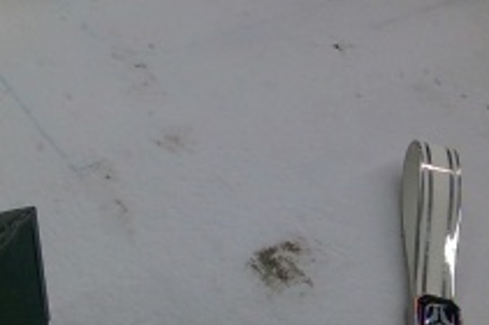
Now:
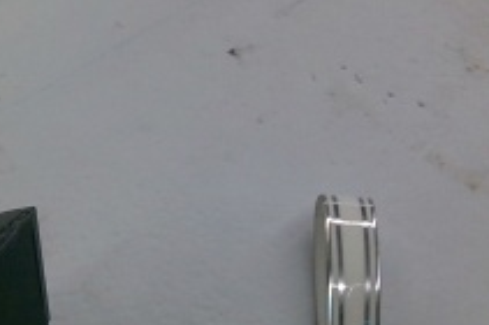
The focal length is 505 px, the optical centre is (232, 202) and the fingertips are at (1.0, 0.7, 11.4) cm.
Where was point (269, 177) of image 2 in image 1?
[366, 134]
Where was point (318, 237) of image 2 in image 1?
[408, 178]
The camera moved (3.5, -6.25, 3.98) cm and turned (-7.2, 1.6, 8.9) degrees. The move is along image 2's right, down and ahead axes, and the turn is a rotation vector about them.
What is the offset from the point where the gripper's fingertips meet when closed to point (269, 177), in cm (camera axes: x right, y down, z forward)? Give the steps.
Match in image 1: (366, 134)
Lens distortion: small
Without the rotation = (366, 134) rotated by (7.2, -1.6, -8.9) degrees = (337, 49)
Shift in y = 49 - 177 = -128 px
Pixels from centre = 49 - 202 = -153 px
Depth = (focal length * move down - pixels from centre * move ahead) / shift = (505 * (-6.25) - (-153) * 3.98) / (-128) = (-3156.25 - (-608.94)) / (-128) = -2547.31 / (-128) = 19.9 cm
Right of the camera = (x - centre x) * depth / focal length = (269 - 232) * 19.9 / 505 = 1.5 cm
Down from the camera = (y - centre y) * depth / focal length = (177 - 202) * 19.9 / 505 = -1.0 cm
Offset = (right, down, depth) - fingertips = (1.5, -1.0, 19.9) - (1.0, 0.7, 11.4) = (0.5, -1.7, 8.5) cm
Would closing now pinch that exact spot? no
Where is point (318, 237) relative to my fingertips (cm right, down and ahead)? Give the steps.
Match in image 1: (408, 178)
Lens distortion: small
Without the rotation = (408, 178) rotated by (7.2, -1.6, -8.9) degrees = (384, 88)
Shift in y = 88 - 237 = -149 px
Pixels from centre = 88 - 202 = -114 px
Depth = (focal length * move down - pixels from centre * move ahead) / shift = (505 * (-6.25) - (-114) * 3.98) / (-149) = (-3156.25 - (-453.72)) / (-149) = -2702.53 / (-149) = 18.1 cm
Right of the camera = (x - centre x) * depth / focal length = (318 - 232) * 18.1 / 505 = 3.1 cm
Down from the camera = (y - centre y) * depth / focal length = (237 - 202) * 18.1 / 505 = 1.3 cm
Offset = (right, down, depth) - fingertips = (3.1, 1.3, 18.1) - (1.0, 0.7, 11.4) = (2.1, 0.6, 6.7) cm
Would closing now pinch that exact spot? no
